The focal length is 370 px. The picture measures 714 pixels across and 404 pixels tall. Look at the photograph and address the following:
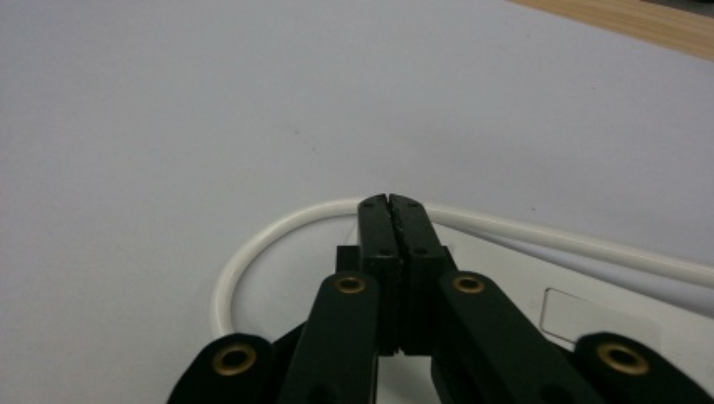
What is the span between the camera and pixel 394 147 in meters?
0.177

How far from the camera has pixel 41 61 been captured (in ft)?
0.755

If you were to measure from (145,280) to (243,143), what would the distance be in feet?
0.250

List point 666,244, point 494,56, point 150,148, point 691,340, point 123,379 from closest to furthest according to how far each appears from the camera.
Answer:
point 691,340 < point 123,379 < point 666,244 < point 150,148 < point 494,56

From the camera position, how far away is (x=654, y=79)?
0.199 metres

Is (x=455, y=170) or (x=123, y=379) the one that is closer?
(x=123, y=379)

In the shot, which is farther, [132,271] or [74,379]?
[132,271]

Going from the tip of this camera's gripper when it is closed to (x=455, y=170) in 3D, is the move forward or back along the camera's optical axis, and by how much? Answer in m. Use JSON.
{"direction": "forward", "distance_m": 0.055}

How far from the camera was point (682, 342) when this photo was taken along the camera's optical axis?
0.322ft

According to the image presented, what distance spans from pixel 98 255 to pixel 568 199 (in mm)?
197

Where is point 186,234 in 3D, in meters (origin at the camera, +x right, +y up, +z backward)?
(-0.071, -0.014, -0.152)

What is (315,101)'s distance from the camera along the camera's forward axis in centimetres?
19.7

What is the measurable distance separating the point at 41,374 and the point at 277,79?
166mm

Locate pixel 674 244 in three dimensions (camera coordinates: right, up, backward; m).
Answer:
(0.124, -0.017, -0.142)

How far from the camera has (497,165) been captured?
0.168 meters

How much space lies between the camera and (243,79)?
0.692 feet

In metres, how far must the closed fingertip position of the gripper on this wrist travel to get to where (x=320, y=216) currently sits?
0.047

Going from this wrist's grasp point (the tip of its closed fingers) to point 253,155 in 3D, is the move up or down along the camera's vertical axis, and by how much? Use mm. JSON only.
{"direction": "up", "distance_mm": 29}

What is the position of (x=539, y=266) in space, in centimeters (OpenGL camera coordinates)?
(5.6, -2.0, -11.2)

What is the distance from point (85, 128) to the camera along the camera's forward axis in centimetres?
19.2

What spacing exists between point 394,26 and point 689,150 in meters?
0.173

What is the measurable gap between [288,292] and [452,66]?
0.514 ft

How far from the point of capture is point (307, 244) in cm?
14.7

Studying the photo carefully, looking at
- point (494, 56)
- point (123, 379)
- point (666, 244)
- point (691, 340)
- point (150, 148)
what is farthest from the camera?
point (494, 56)

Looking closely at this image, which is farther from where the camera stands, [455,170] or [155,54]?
[155,54]

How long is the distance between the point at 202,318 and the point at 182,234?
39 millimetres

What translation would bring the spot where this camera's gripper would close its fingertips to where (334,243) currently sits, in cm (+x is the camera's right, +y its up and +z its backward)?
(-1.8, -1.0, -3.4)
